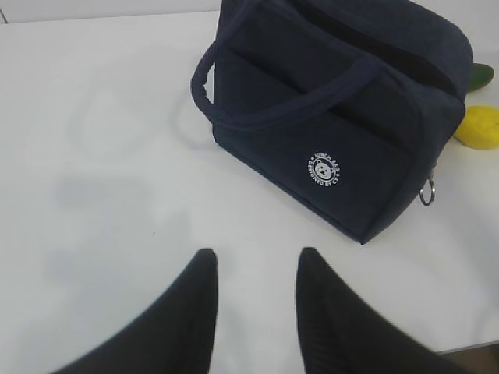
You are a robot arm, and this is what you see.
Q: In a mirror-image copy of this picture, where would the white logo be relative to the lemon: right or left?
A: right
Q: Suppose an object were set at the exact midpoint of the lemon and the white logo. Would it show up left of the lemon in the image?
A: yes
